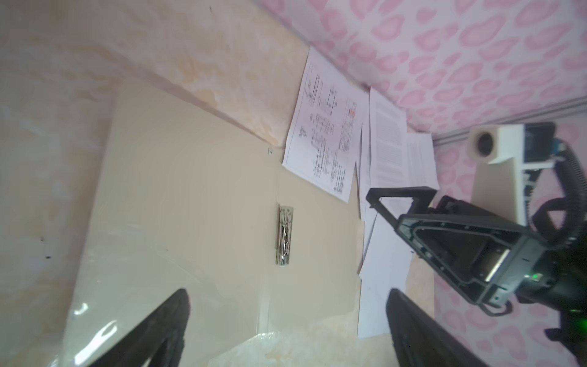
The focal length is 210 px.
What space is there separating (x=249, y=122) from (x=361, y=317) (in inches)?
18.95

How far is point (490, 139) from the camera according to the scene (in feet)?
0.606

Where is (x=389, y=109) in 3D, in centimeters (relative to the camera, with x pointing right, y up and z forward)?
(32.9, 22.2, 66.7)

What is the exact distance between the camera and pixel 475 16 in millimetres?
423

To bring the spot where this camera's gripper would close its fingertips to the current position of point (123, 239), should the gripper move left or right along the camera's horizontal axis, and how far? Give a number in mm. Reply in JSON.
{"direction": "left", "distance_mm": 203}

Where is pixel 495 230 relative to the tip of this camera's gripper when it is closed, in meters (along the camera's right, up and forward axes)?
(0.165, 0.016, 0.068)

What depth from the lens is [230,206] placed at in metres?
0.337

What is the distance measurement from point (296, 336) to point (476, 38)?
705 mm

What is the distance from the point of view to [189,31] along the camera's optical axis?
33.3cm

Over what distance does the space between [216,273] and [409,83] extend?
0.682m

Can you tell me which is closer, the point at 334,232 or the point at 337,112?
the point at 334,232

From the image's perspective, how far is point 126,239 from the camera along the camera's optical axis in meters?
0.259

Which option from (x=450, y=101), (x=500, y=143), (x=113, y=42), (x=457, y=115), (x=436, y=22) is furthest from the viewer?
(x=457, y=115)

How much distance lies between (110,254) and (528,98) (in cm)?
102.9

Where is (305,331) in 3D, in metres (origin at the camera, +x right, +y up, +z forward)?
(0.035, -0.266, 0.394)

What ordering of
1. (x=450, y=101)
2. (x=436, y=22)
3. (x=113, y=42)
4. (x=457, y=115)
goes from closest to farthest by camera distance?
(x=113, y=42) < (x=436, y=22) < (x=450, y=101) < (x=457, y=115)

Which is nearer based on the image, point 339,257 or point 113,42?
point 113,42

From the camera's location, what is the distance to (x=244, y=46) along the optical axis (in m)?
0.388

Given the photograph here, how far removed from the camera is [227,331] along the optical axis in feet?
1.031

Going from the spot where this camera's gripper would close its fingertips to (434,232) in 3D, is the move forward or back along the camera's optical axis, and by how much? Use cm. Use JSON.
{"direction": "forward", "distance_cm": 9.0}

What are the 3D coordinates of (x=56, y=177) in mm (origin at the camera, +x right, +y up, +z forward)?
(-259, 5, 231)

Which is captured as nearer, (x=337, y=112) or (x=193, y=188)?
(x=193, y=188)

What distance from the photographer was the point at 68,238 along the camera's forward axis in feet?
0.757

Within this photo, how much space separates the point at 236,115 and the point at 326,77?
273 millimetres

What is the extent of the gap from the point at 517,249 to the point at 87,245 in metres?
0.416

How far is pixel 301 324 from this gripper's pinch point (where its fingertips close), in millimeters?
360

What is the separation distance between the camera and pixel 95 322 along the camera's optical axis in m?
0.235
